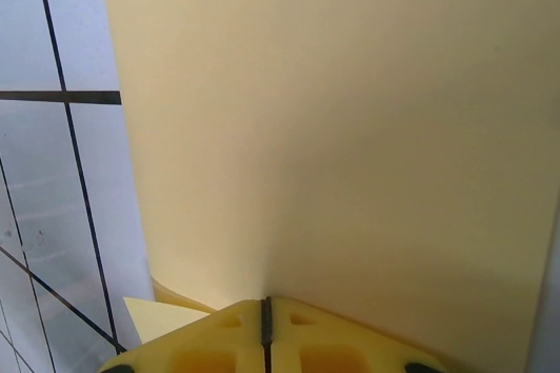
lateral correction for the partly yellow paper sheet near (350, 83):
Right.
